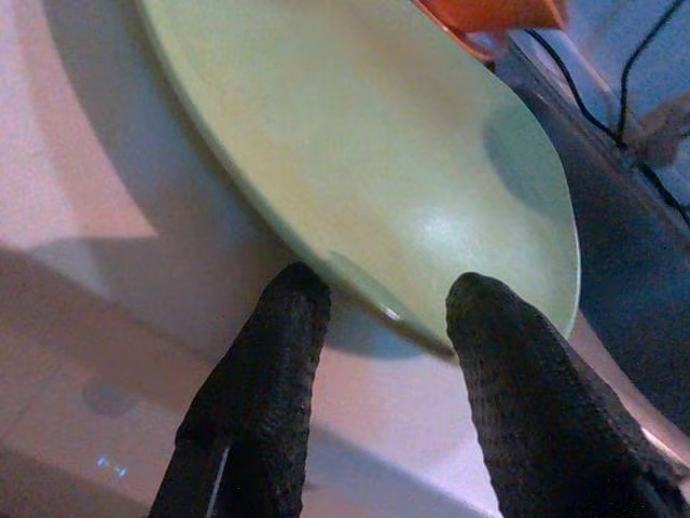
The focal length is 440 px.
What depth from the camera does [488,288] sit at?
90 millimetres

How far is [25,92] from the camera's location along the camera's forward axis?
87 millimetres

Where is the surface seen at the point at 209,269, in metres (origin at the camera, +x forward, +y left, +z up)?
(0.093, 0.030, -0.002)

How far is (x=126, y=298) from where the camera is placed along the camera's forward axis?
83 mm

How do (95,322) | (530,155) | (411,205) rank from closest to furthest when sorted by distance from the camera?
1. (95,322)
2. (411,205)
3. (530,155)

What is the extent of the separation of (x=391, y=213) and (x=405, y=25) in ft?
0.386

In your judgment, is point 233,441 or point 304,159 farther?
point 304,159

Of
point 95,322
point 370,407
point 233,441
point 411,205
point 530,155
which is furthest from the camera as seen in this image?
point 530,155

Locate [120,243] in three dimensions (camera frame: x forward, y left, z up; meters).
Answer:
(0.085, 0.045, 0.003)

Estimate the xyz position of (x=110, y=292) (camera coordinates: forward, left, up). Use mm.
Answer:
(82, 45, -6)

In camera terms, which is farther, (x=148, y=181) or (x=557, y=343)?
(x=148, y=181)

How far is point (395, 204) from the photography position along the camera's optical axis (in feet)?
0.482

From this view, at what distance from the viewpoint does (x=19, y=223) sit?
7.7cm

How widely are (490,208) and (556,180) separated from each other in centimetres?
5.3

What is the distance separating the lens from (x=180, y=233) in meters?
0.093

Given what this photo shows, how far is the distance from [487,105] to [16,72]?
7.84 inches

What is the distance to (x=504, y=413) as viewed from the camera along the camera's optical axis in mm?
70

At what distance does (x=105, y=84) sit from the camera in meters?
0.097

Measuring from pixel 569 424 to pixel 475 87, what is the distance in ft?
0.665

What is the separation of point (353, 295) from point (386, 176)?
7.2cm

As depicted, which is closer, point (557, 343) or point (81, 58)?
point (557, 343)

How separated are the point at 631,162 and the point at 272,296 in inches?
22.95

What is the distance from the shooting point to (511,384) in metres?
0.070
